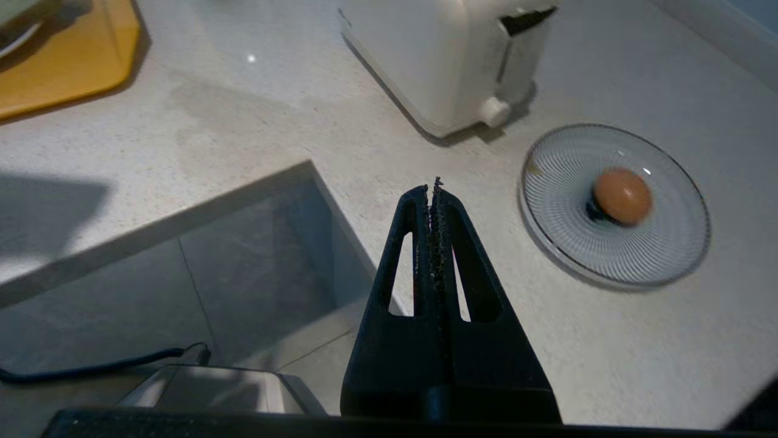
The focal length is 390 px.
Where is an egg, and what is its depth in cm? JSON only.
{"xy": [622, 196], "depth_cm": 36.0}
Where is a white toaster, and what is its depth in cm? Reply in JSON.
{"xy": [450, 55], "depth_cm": 31.0}
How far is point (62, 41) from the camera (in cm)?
44.7
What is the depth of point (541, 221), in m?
0.37
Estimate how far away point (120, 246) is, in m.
0.34
